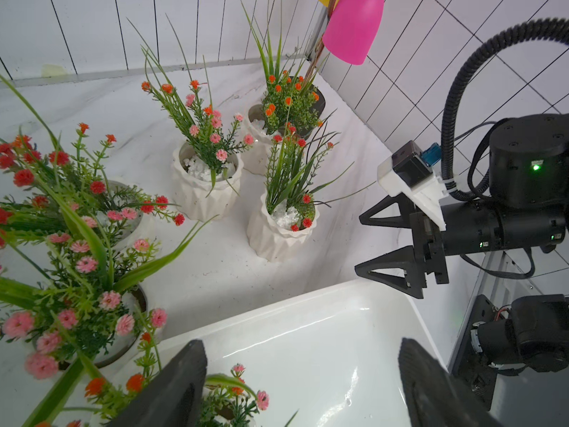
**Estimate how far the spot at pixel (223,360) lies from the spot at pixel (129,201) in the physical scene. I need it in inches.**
Roughly 7.6in in a straight line.

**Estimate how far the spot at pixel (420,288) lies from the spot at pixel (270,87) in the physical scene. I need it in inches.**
Roughly 11.8in in a straight line.

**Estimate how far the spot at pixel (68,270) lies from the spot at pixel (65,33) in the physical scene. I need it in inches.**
Roughly 16.0in in a straight line.

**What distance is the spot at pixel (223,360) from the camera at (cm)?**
It's roughly 27.8cm from the lens.

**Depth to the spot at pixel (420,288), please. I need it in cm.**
Roughly 25.7cm from the viewpoint.

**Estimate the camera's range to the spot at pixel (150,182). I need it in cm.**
Estimated at 35.2cm.

